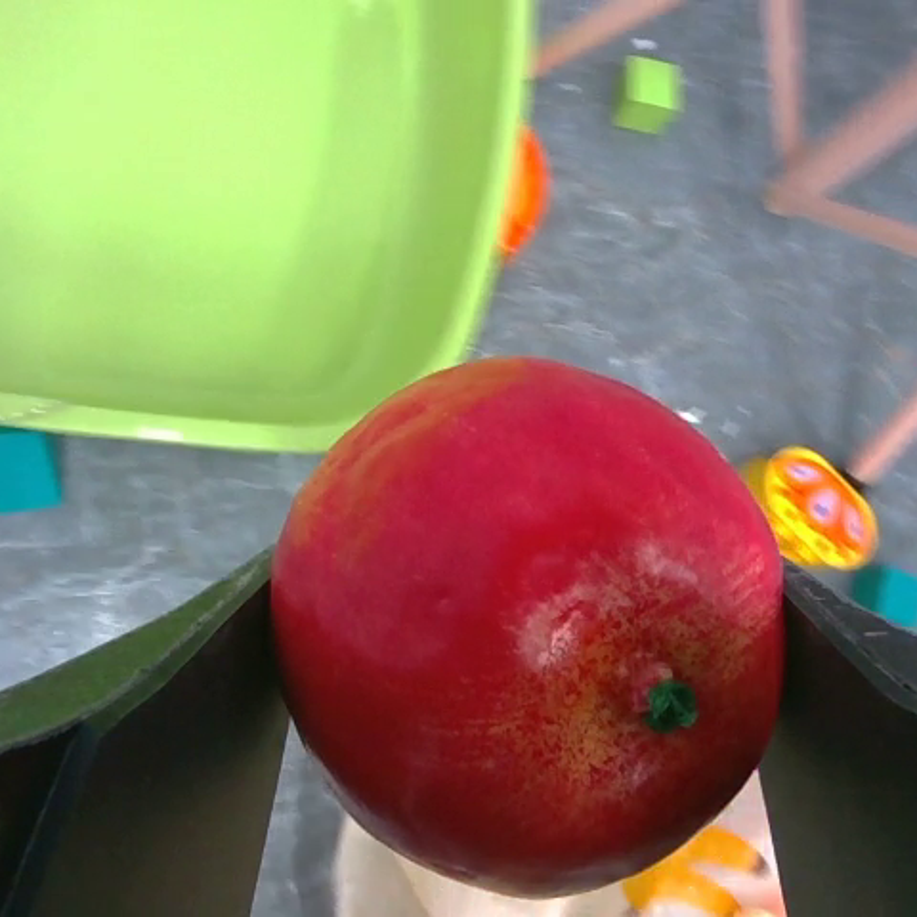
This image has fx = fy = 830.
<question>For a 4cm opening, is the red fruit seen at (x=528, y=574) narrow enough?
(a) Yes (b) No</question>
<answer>b</answer>
